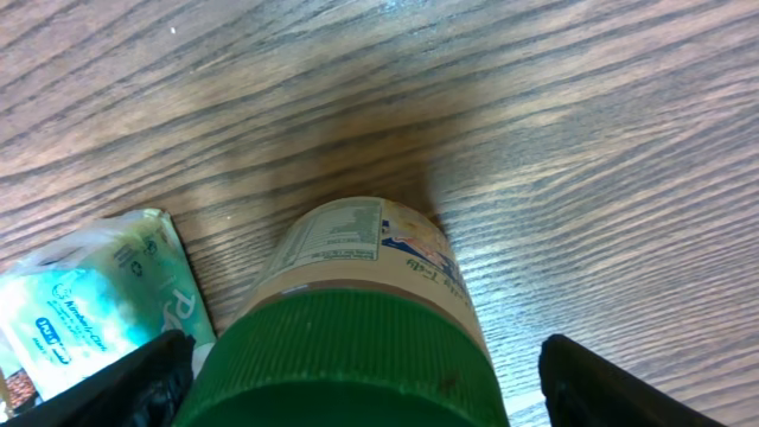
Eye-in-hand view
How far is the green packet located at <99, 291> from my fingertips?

7.0 cm.

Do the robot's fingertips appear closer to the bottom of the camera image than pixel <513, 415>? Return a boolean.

False.

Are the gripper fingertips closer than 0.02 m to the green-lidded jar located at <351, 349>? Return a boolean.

False

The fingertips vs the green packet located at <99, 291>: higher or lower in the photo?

Lower.

